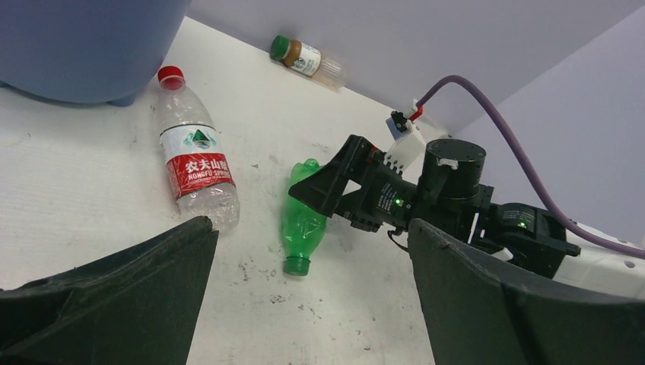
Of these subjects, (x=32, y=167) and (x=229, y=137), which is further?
(x=229, y=137)

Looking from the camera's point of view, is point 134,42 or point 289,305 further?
point 289,305

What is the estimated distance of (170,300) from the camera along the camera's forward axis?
0.106m

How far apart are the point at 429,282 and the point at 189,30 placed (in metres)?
0.581

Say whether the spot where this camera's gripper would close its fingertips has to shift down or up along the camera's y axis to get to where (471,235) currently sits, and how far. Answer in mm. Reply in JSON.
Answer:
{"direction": "down", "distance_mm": 33}

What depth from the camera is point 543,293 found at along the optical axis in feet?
0.214

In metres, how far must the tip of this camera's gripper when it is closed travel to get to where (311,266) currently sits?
0.322

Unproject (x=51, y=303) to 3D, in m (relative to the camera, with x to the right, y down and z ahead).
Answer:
(-0.050, 0.022, 0.060)

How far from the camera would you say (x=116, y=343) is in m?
0.079

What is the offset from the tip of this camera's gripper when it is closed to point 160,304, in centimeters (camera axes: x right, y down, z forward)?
(-4.4, 1.9, -5.0)

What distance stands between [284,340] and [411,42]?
0.623m

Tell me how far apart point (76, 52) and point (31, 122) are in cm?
10.2

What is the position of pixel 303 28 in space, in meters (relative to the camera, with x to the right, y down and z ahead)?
(-0.032, -0.303, 0.629)

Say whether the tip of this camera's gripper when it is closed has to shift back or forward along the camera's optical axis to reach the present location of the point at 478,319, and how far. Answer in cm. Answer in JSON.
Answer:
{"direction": "back", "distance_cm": 6.9}

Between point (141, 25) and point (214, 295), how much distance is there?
0.279m

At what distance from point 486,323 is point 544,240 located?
27.1 cm

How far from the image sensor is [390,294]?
1.702 feet

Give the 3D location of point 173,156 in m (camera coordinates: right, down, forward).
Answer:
(-0.165, -0.034, 0.369)

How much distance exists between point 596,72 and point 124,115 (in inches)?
38.15

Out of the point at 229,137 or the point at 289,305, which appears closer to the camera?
the point at 289,305

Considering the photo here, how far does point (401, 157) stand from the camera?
0.414m

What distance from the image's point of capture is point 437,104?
88.7 centimetres

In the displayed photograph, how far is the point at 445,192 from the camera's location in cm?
32.1

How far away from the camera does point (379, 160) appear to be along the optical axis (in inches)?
15.24

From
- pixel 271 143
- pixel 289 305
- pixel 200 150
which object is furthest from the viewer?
pixel 271 143

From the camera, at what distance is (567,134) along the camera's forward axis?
783 mm

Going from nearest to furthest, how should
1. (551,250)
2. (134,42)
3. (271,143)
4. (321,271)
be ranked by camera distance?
1. (551,250)
2. (134,42)
3. (321,271)
4. (271,143)
